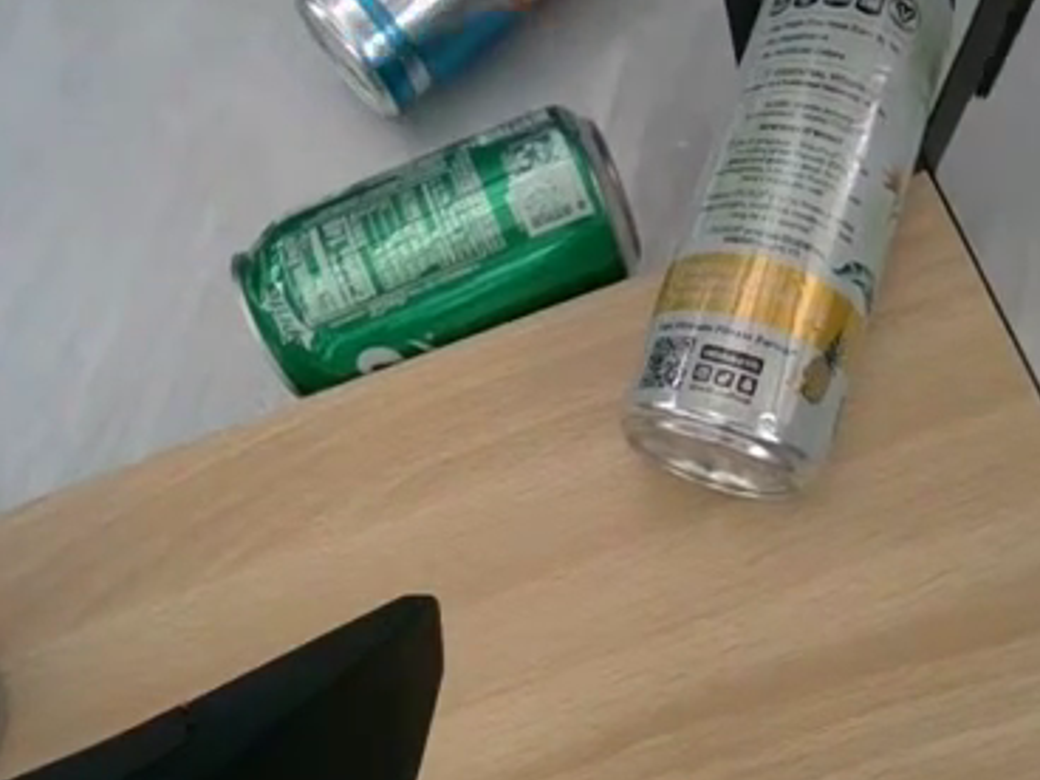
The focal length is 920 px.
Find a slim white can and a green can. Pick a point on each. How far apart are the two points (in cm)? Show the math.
Slim white can: at (778, 235), depth: about 22.8 cm
Green can: at (436, 244), depth: about 28.0 cm
Offset across the image: about 9.8 cm
Depth offset = 28.0 - 22.8 = 5.2 cm
Distance = sqrt(offset across the image^2 + depth offset^2) = sqrt(9.8^2 + 5.2^2) = 11.1 cm
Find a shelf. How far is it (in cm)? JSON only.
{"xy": [586, 671], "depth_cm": 26.5}
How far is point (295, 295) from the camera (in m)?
0.28
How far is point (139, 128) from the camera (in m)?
0.37
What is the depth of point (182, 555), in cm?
28.1
